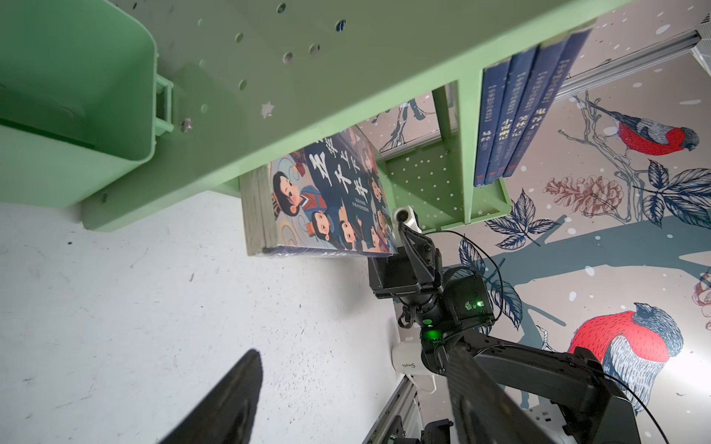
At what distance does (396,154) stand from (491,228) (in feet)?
1.325

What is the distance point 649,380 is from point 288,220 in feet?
3.039

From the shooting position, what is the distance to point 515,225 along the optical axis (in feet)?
2.490

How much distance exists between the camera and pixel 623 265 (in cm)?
63.5

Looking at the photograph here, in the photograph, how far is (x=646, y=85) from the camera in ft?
2.266

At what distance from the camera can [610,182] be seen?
67.8 cm

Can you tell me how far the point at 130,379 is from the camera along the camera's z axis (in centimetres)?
18.9

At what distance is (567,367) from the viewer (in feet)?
1.212

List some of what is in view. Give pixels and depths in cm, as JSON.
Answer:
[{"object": "cartoon book", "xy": [330, 192], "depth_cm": 22.7}]

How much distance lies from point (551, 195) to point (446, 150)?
0.407m

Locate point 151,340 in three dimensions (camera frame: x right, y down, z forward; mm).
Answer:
(-168, 97, 207)

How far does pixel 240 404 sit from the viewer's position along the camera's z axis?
77 millimetres

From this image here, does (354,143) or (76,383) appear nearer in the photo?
(76,383)

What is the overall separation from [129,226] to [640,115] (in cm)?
111.4

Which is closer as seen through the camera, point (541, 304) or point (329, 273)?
point (329, 273)

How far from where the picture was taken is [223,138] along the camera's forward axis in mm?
135

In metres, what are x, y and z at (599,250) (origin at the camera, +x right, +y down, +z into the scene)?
(0.650, 0.084, 0.662)

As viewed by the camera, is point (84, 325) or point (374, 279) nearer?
point (84, 325)
